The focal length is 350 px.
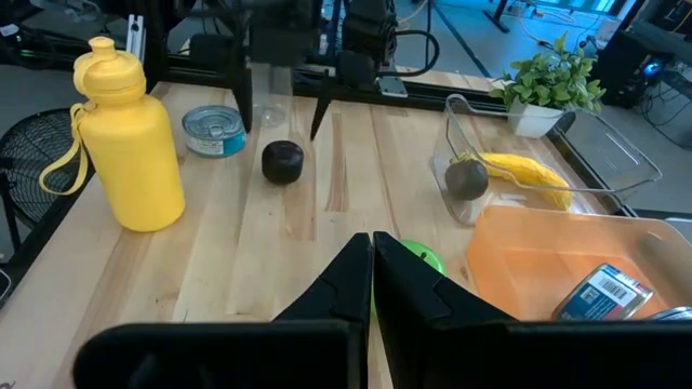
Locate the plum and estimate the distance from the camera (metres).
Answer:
(283, 162), 0.435 metres

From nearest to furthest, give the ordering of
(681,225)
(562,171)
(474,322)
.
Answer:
(474,322) → (562,171) → (681,225)

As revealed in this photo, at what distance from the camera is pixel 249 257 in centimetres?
37.8

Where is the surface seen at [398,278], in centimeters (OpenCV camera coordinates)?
(1.2, 1.9, 7.5)

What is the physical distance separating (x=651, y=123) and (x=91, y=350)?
3.823 m

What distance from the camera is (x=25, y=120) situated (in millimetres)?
913

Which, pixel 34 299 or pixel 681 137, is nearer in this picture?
pixel 34 299

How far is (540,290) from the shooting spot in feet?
1.332

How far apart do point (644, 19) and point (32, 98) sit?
4.644 meters

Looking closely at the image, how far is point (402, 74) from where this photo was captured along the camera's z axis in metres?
0.708

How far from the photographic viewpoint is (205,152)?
0.476 meters

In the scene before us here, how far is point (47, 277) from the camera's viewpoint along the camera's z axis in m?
0.327

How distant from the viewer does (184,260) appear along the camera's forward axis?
0.363 meters

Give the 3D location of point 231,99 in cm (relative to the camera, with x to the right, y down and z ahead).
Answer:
(-19.2, -15.6, 60.0)

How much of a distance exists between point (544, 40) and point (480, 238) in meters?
4.415

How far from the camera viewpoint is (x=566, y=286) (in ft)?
1.364

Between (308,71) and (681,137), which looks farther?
(681,137)

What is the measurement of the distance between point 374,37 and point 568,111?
0.352 meters
